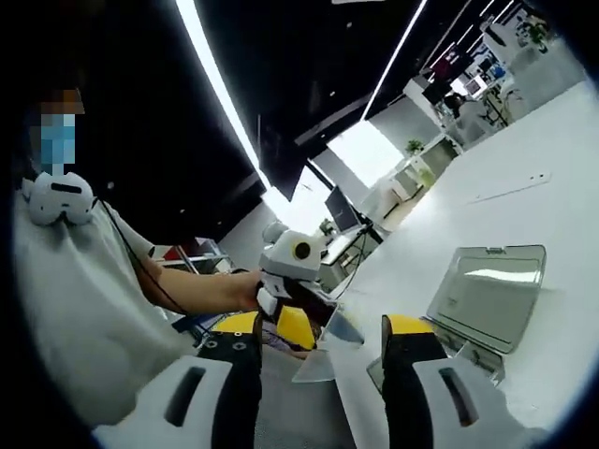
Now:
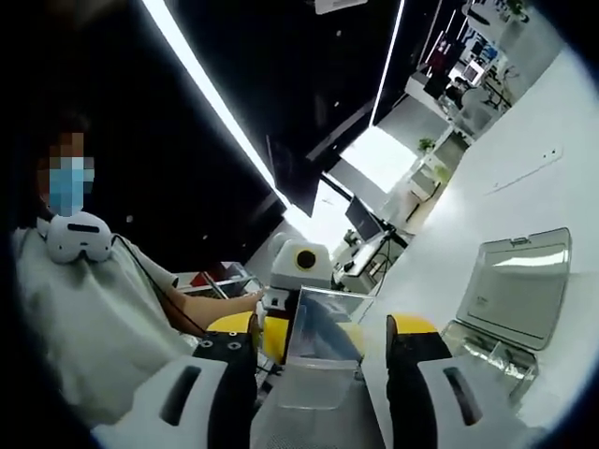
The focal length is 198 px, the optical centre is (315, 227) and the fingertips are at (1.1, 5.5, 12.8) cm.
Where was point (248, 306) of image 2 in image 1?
[227, 286]
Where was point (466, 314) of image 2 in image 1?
[436, 313]
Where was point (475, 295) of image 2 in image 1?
[446, 296]
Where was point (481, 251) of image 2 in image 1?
[456, 255]
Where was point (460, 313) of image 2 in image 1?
[430, 311]
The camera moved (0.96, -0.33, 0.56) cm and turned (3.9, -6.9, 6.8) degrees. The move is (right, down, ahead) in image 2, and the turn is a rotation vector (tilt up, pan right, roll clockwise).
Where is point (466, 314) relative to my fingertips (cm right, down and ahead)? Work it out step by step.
In image 1: (436, 313)
Lens distortion: too large to triangulate
Estimated depth ≈ 19.3 cm
Right of the camera ≈ 20.9 cm
Down from the camera ≈ 12.1 cm
From the fingertips = (right, down, depth) − fingertips = (20.9, 12.1, 19.3) − (1.1, 5.5, 12.8) = (19.8, 6.6, 6.5) cm
Between the fingers? no
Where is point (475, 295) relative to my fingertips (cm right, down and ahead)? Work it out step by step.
In image 1: (446, 296)
Lens distortion: too large to triangulate
Estimated depth ≈ 19.5 cm
Right of the camera ≈ 22.4 cm
Down from the camera ≈ 9.5 cm
From the fingertips = (right, down, depth) − fingertips = (22.4, 9.5, 19.5) − (1.1, 5.5, 12.8) = (21.3, 4.0, 6.7) cm
Between the fingers? no
